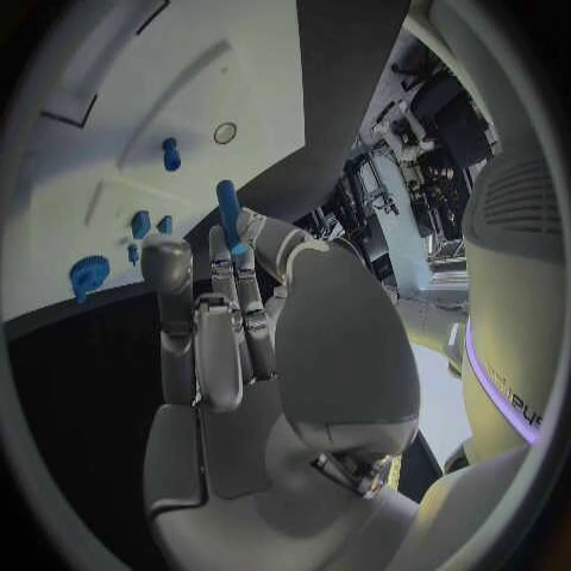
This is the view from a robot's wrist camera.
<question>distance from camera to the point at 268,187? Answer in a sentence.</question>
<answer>Relative to the camera, the point at 268,187 sits at a depth of 27.8 cm.</answer>
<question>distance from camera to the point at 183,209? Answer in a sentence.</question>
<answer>Relative to the camera, the point at 183,209 sits at a depth of 18.7 cm.</answer>
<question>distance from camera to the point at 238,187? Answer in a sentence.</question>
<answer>Relative to the camera, the point at 238,187 sits at a depth of 22.3 cm.</answer>
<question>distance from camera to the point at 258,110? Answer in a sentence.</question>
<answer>Relative to the camera, the point at 258,110 sits at a depth of 11.7 cm.</answer>
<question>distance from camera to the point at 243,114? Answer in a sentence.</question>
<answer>Relative to the camera, the point at 243,114 sits at a depth of 11.3 cm.</answer>
